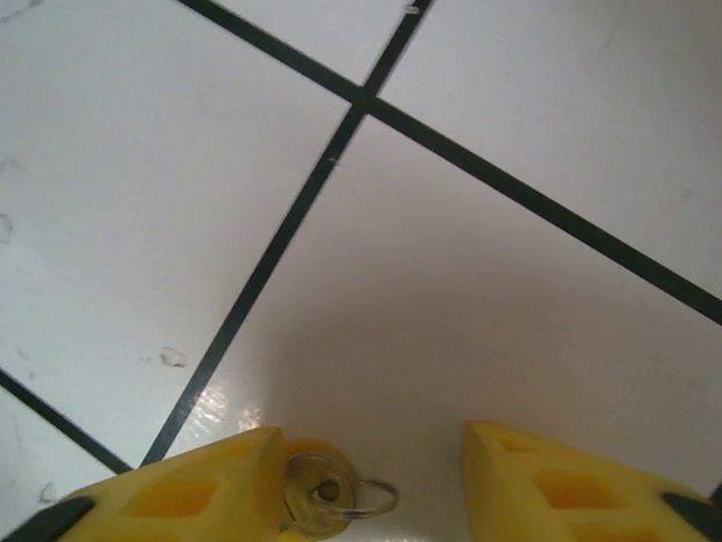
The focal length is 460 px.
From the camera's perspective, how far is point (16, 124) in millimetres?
109

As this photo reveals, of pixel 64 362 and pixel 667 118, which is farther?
pixel 64 362

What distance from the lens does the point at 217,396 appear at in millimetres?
103

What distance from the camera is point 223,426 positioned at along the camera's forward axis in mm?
103

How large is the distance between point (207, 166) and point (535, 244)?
0.234 ft

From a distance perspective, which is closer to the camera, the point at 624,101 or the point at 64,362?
the point at 624,101

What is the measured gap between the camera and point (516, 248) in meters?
0.091

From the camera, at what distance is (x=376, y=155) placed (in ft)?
0.313

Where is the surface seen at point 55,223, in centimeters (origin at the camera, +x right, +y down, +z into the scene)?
(-7.2, -1.1, 10.8)

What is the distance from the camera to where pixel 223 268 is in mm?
102

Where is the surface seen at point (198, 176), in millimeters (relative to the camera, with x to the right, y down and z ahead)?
(-36, -21, 102)

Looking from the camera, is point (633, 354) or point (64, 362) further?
point (64, 362)

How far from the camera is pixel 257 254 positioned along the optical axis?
0.329 ft

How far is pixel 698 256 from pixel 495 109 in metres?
0.048

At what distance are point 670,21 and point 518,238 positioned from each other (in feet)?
0.159

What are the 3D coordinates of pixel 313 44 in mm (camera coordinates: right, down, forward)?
(-10, -47, 97)

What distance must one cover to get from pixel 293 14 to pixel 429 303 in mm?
67

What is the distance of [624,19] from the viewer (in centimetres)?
8.7

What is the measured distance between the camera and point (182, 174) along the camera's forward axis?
0.336 feet

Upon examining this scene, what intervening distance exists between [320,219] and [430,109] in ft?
0.104

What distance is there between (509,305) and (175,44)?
0.091 meters
